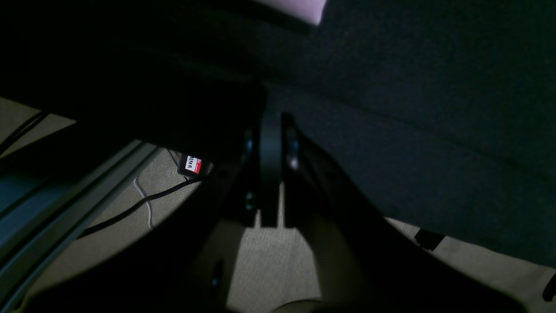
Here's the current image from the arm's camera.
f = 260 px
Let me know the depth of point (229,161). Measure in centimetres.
8.5
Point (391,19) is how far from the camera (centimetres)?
11.7
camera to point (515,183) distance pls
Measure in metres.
0.155
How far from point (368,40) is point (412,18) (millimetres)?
21
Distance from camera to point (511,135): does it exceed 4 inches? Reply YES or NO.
YES
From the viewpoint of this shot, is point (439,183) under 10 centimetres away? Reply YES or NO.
NO
